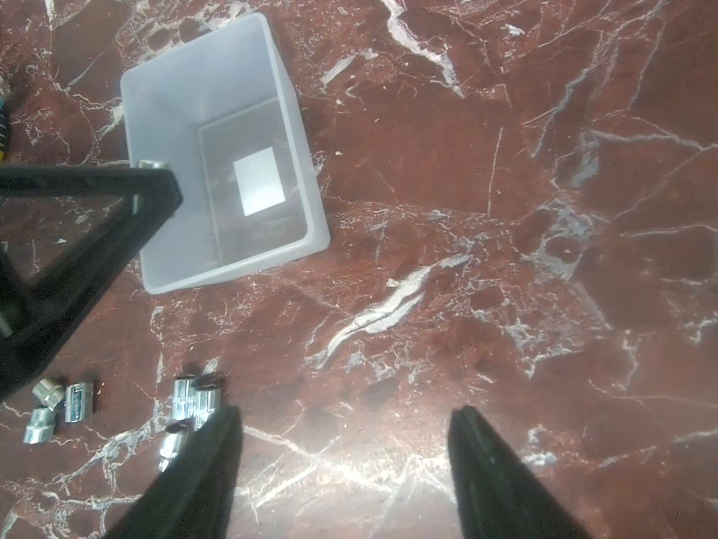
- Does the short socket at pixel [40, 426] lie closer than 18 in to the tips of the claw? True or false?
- True
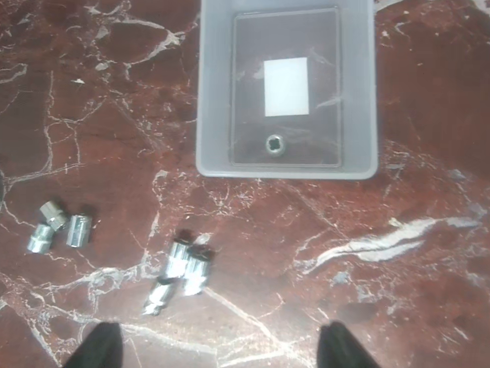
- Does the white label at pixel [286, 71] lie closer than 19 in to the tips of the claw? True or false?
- True
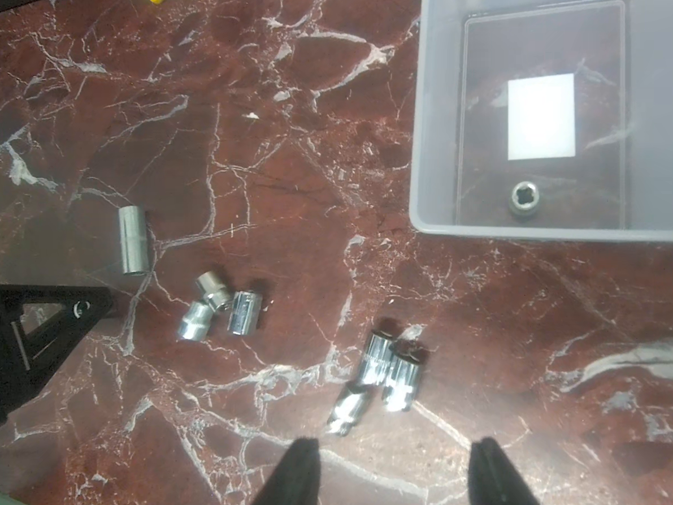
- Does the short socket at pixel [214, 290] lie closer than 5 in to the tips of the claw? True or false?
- False
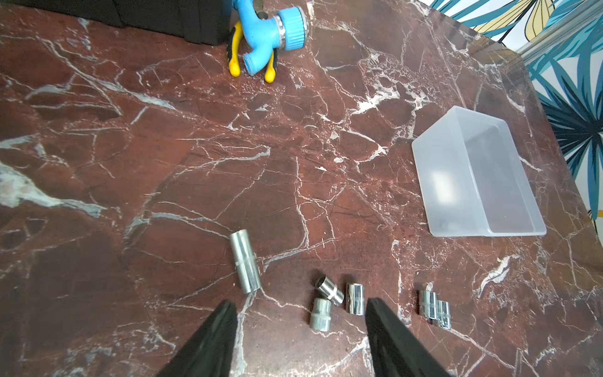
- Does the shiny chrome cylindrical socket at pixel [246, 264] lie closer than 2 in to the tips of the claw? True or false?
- False
